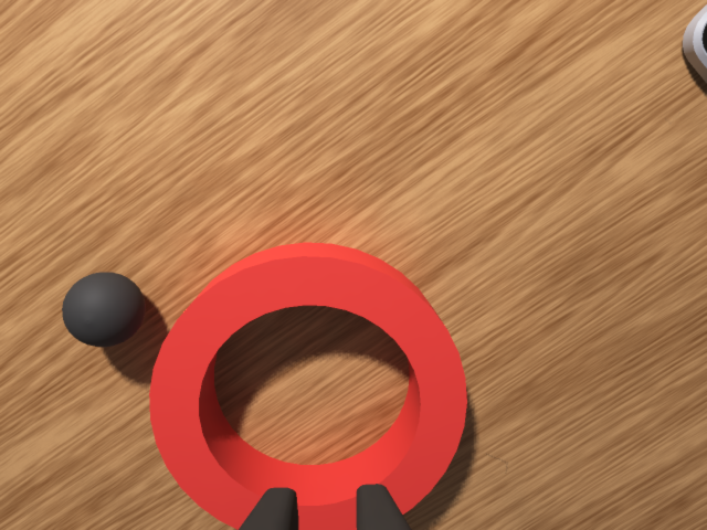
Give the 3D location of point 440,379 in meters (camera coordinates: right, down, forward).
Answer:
(0.030, 0.039, 0.172)

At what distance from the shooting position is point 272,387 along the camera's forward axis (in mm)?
196

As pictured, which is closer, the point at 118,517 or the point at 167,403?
the point at 167,403

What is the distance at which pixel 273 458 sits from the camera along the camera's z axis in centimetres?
20.2

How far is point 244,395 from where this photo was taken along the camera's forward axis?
0.196m

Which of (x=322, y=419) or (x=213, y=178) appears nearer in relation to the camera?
(x=213, y=178)

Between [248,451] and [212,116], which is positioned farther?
[248,451]

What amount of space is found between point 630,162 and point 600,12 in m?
0.053

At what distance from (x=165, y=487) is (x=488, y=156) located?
18.1 cm

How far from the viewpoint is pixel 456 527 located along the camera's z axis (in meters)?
0.215

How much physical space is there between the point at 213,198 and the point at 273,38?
0.189 ft

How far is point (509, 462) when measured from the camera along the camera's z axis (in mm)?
209

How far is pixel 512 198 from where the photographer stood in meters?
0.184

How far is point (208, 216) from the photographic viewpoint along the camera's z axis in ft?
0.588

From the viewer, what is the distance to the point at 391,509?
10.6 cm

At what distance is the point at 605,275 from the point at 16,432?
23.5 centimetres

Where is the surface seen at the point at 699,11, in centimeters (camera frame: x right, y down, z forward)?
(11.8, -8.6, 17.1)

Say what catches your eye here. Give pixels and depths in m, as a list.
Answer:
- ball (104, 309): 0.160 m
